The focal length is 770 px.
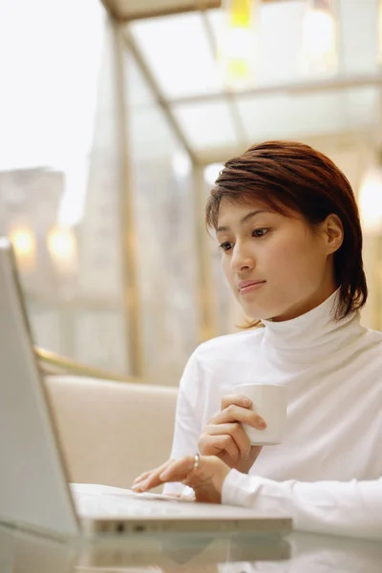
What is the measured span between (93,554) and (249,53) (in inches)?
111

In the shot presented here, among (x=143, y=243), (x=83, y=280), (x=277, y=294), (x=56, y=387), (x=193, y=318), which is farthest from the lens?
(x=193, y=318)

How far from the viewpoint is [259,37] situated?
5.21m

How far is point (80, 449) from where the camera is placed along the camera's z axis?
4.95 feet

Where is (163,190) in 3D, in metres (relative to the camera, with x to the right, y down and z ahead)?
(-0.21, -0.72, 5.80)

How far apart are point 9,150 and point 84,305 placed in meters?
1.27

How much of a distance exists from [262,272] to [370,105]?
199 inches

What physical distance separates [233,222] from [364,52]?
4.57m

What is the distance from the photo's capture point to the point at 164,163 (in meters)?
5.96

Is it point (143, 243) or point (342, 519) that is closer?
point (342, 519)

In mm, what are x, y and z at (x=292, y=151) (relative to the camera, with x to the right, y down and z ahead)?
(162, -215, 1226)

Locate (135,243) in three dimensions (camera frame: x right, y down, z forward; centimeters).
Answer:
(-36, -28, 501)

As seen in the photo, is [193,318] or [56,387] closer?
[56,387]

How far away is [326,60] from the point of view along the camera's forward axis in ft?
10.2

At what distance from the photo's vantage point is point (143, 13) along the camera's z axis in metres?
5.09

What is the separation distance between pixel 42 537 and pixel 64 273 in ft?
10.8

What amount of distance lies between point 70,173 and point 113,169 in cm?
91

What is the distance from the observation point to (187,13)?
5086 mm

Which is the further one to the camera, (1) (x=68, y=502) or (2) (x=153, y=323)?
(2) (x=153, y=323)

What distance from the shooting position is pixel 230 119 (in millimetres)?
6230

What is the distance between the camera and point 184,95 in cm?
584

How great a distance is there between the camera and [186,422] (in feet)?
4.31

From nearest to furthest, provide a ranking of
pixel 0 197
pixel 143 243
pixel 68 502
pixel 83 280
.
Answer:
pixel 68 502
pixel 0 197
pixel 83 280
pixel 143 243
